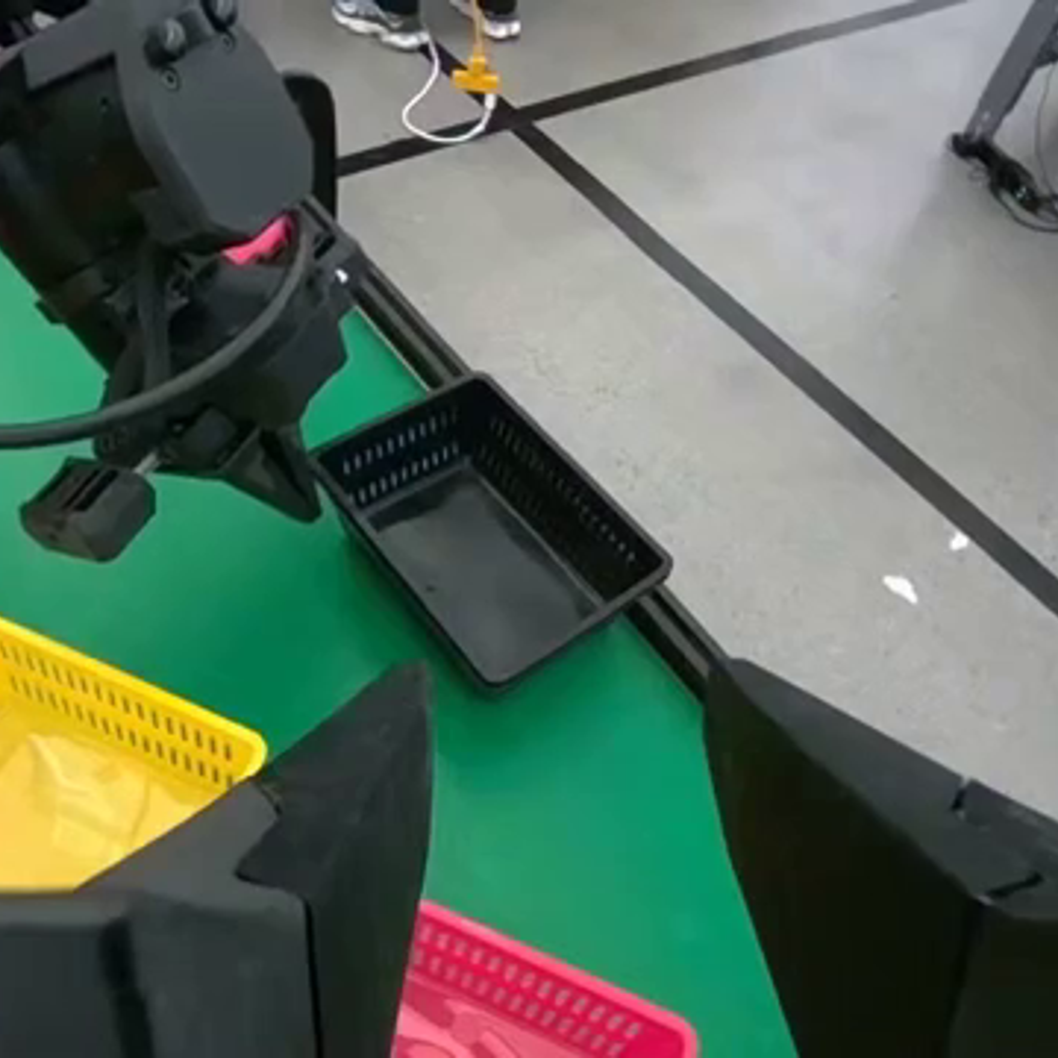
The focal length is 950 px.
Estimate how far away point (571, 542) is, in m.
0.494
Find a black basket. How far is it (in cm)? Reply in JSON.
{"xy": [489, 524], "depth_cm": 50.9}
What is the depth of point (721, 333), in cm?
180.9
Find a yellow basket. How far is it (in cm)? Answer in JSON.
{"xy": [19, 762], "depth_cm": 41.3}
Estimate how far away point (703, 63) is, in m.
2.414
